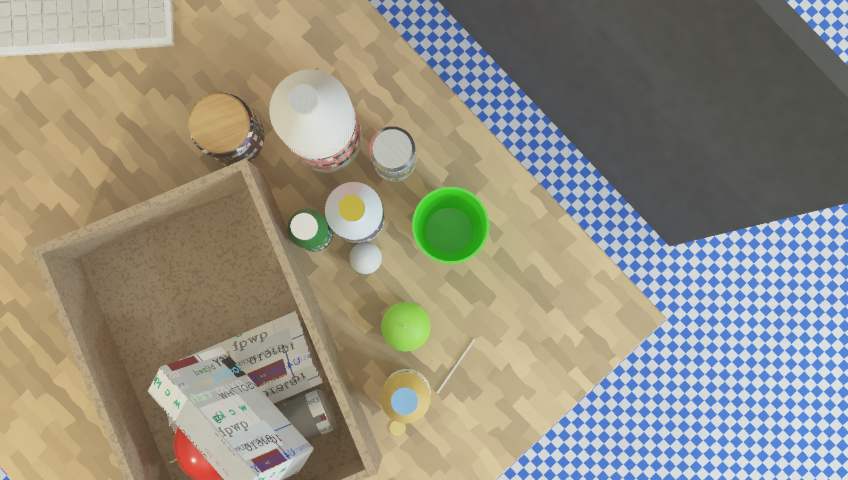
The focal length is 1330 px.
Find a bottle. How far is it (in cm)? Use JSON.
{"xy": [405, 395], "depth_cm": 147.0}
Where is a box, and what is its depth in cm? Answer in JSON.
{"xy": [229, 418], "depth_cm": 146.3}
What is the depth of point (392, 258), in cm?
164.7
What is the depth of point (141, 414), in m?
1.62
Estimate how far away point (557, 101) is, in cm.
226.3
